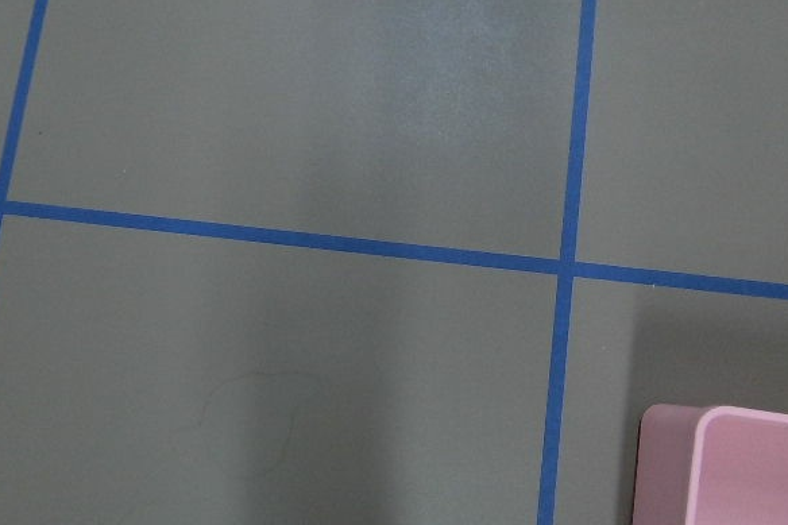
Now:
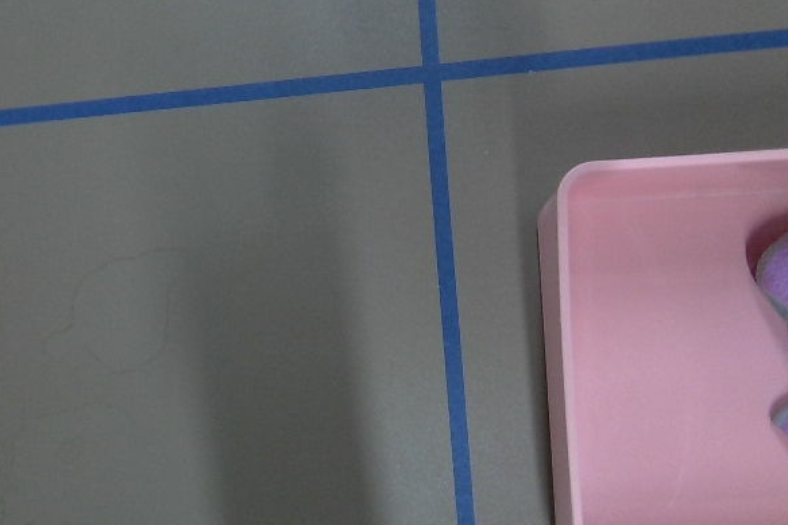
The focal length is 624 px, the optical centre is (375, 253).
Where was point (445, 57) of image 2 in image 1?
[581, 256]
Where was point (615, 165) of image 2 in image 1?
[749, 414]
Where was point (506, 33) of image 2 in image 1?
[638, 247]
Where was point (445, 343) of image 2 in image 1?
[539, 514]
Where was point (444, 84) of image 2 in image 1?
[576, 279]
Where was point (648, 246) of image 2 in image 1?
[738, 463]
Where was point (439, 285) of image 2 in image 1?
[542, 458]
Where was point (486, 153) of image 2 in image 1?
[604, 348]
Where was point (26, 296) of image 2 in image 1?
[164, 388]
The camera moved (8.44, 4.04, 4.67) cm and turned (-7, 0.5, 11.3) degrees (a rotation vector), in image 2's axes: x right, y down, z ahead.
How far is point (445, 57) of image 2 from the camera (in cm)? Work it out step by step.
Match in image 1: (581, 256)
Lens distortion: small
Corrected for the turn = (581, 256) rotated by (7, -0.5, -11.3) degrees = (566, 140)
Disparity in x = 566 - 445 = 121 px
Pixels from centre = 566 - 375 = 191 px
Depth = (focal length × move right - pixels from centre × move ahead) / disparity = (624 × 8.44 - 191 × 4.67) / 121 = (5266.56 - 891.97) / 121 = 4374.59 / 121 = 36.2 cm
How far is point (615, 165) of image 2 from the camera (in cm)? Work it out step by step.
Match in image 1: (749, 414)
Lens distortion: small
Corrected for the turn = (749, 414) rotated by (7, -0.5, -11.3) degrees = (752, 261)
Disparity in x = 752 - 615 = 137 px
Pixels from centre = 752 - 375 = 377 px
Depth = (focal length × move right - pixels from centre × move ahead) / disparity = (624 × 8.44 - 377 × 4.67) / 137 = (5266.56 - 1760.59) / 137 = 3505.97 / 137 = 25.6 cm
